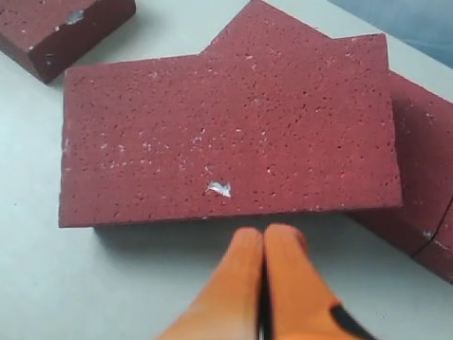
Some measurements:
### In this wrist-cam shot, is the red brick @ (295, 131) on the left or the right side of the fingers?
Right.

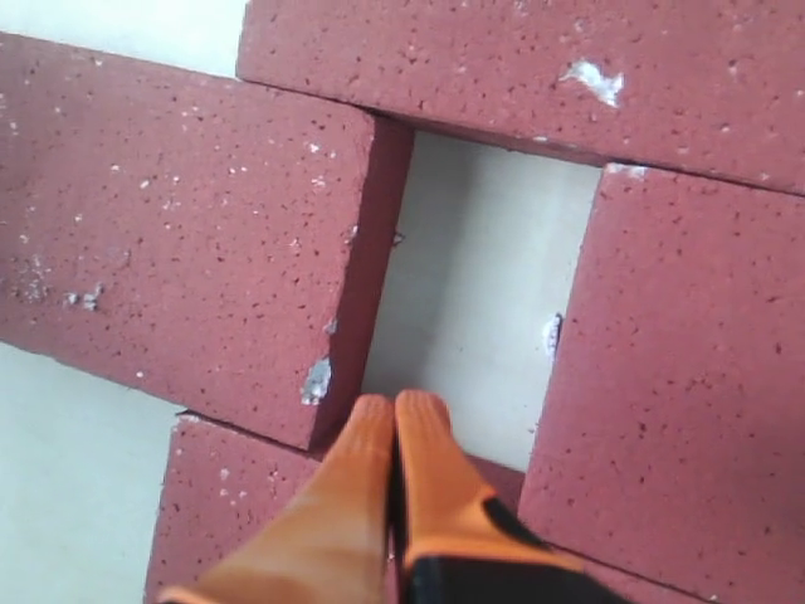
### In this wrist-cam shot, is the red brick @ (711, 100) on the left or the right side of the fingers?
Right.

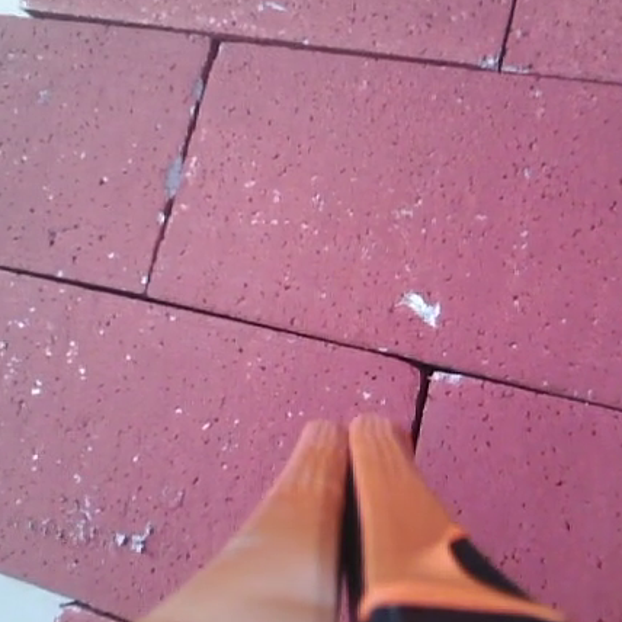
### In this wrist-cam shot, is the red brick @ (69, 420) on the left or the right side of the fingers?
Left.

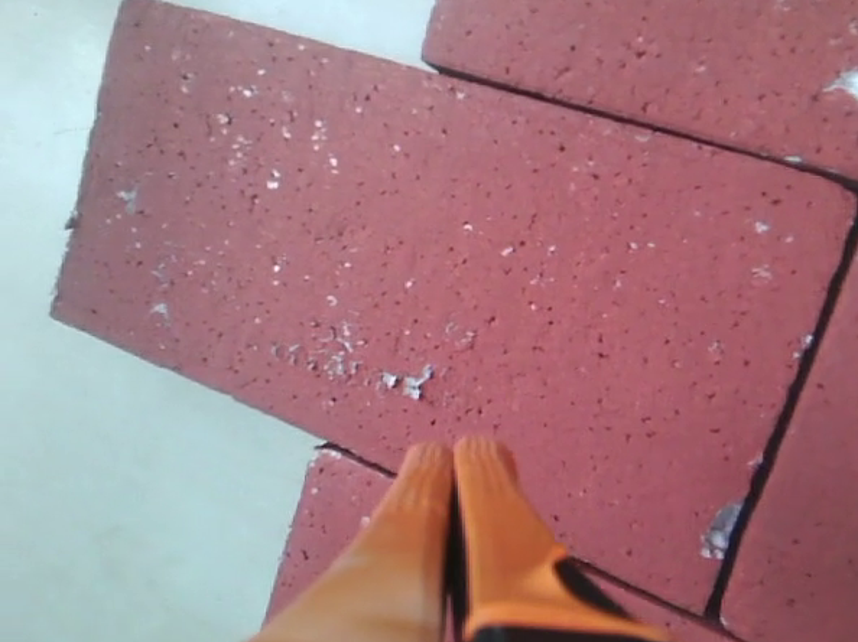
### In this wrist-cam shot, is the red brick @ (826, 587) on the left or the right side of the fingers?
Right.

